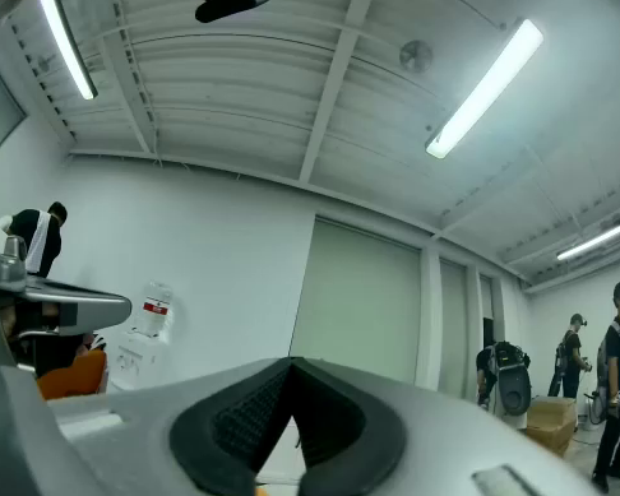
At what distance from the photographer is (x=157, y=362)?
3.571 feet

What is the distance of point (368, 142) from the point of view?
1627 millimetres

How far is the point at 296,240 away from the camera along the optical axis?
1.88 m

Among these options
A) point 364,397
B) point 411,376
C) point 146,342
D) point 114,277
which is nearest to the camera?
point 364,397

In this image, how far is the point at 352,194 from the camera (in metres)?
2.07

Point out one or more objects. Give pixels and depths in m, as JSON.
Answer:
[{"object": "ribbed ceiling", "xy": [267, 103], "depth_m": 1.409}]

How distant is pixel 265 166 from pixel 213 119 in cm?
69.2

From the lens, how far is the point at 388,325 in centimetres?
197.6

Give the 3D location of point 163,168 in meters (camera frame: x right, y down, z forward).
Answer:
(-1.639, -0.944, 1.790)

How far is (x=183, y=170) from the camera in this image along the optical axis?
6.047 ft

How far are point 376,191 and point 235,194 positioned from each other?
155.4 cm

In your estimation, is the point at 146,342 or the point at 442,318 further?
the point at 442,318

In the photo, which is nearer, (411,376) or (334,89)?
(334,89)

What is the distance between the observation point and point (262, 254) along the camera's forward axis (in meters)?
1.73

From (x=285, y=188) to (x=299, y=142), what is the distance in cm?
52.9

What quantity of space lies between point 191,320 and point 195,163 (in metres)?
1.61

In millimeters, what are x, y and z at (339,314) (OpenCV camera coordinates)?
(309, 665, 1867)

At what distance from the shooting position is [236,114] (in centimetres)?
148.7
